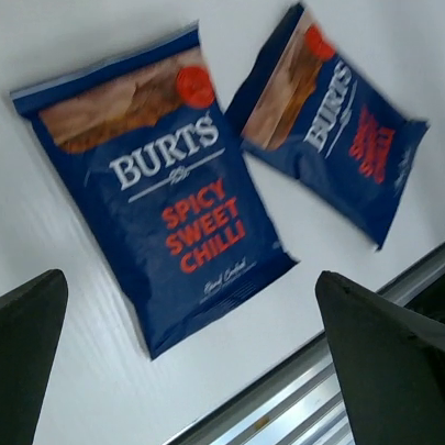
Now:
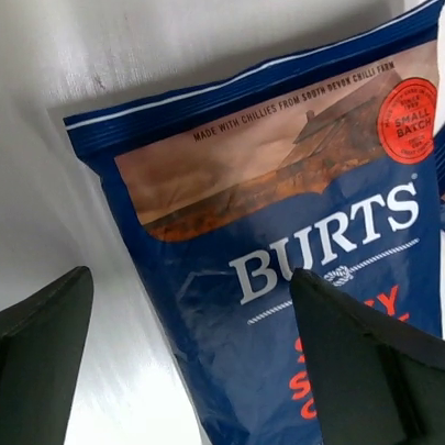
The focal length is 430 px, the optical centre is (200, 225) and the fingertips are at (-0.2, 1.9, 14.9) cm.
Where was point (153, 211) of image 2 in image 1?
[61, 138]
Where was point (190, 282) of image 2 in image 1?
[88, 177]
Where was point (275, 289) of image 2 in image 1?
[140, 180]
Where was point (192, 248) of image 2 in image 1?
[86, 156]
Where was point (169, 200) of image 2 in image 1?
[69, 131]
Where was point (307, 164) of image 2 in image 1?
[141, 110]
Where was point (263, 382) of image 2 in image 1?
[148, 240]
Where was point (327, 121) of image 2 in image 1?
[147, 88]
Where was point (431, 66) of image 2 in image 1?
[199, 59]
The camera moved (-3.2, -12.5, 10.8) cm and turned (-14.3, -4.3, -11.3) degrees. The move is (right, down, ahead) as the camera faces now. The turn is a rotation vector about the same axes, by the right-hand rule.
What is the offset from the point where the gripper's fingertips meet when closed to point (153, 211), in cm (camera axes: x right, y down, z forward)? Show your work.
In image 1: (61, 138)
Lens distortion: small
Corrected for the turn = (61, 138) rotated by (14.3, 4.3, 11.3) degrees = (117, -4)
Shift in y = -4 − 211 = -215 px
Pixels from centre = -4 − 225 = -229 px
Depth = (focal length × move down − pixels from centre × move ahead) ÷ shift = (430 × (-12.5) − (-229) × 10.8) ÷ (-215) = (-5375 − (-2473.2)) ÷ (-215) = -2901.8 ÷ (-215) = 13.5 cm
Right of the camera = (x − centre x) × depth ÷ focal length = (153 − 200) × 13.5 ÷ 430 = -1.5 cm
Down from the camera = (y − centre y) × depth ÷ focal length = (211 − 225) × 13.5 ÷ 430 = -0.4 cm
From the fingertips = (right, down, depth) − fingertips = (-1.5, -0.4, 13.5) − (-0.2, 1.9, 14.9) = (-1.3, -2.3, -1.4) cm
Between the fingers? no
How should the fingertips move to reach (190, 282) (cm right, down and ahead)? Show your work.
In image 1: (88, 177)
Lens distortion: small
Corrected for the turn = (88, 177) rotated by (14.3, 4.3, 11.3) degrees = (139, 46)
Shift in y = 46 − 282 = -236 px
Pixels from centre = 46 − 225 = -179 px
Depth = (focal length × move down − pixels from centre × move ahead) ÷ shift = (430 × (-12.5) − (-179) × 10.8) ÷ (-236) = (-5375 − (-1933.2)) ÷ (-236) = -3441.8 ÷ (-236) = 14.6 cm
Right of the camera = (x − centre x) × depth ÷ focal length = (190 − 200) × 14.6 ÷ 430 = -0.3 cm
Down from the camera = (y − centre y) × depth ÷ focal length = (282 − 225) × 14.6 ÷ 430 = 1.9 cm
From the fingertips = (right, down, depth) − fingertips = (-0.3, 1.9, 14.6) − (-0.2, 1.9, 14.9) = (-0.1, 0.0, -0.3) cm
Between the fingers? yes
